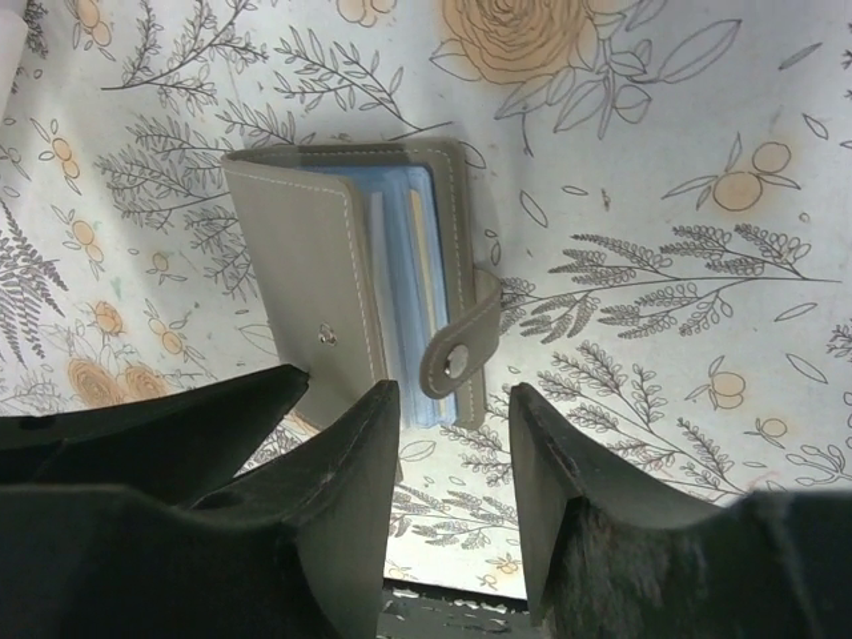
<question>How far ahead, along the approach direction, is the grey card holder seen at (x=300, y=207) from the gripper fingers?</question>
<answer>Around 5.5 cm</answer>
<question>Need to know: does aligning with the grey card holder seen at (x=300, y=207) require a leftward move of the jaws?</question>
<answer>Yes</answer>
